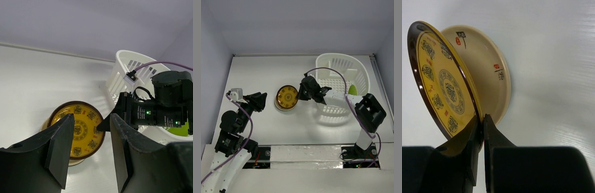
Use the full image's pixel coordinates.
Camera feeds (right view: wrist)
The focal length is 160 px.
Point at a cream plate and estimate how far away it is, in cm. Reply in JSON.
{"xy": [489, 68], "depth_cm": 18.7}
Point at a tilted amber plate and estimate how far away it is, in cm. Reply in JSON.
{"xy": [441, 84], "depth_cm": 18.6}
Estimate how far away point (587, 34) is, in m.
0.16
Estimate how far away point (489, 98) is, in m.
0.20
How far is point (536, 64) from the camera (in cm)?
18.6
